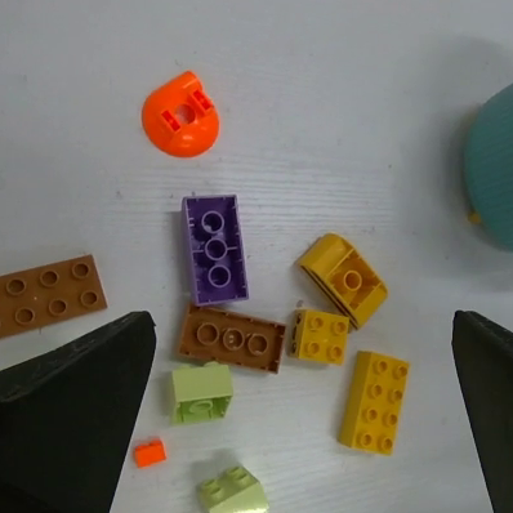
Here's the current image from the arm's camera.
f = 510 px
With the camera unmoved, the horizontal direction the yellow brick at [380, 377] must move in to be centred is left.
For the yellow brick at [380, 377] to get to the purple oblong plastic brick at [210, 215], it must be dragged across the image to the left.
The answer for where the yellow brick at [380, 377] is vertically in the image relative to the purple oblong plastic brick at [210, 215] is down.
